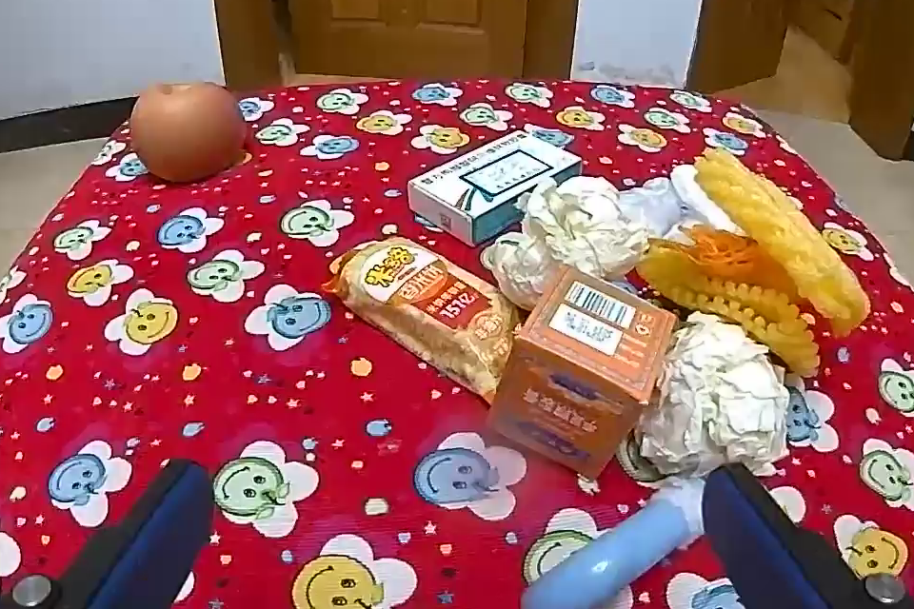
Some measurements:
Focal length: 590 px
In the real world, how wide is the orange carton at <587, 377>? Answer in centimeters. 4.5 cm
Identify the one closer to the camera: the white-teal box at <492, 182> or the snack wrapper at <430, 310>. the snack wrapper
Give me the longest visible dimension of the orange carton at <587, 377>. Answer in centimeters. 6.4 cm
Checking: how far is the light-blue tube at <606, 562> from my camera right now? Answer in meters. 0.152 m
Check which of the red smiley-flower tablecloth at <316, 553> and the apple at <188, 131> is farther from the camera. the apple
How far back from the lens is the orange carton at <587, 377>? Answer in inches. 6.6 in
